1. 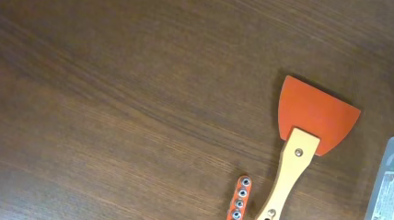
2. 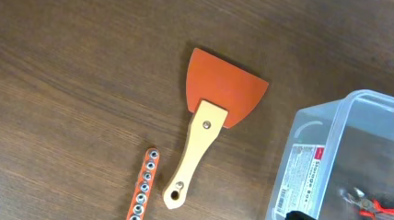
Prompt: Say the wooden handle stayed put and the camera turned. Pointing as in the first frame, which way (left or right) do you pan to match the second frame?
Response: right

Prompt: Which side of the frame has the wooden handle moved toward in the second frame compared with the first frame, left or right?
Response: left

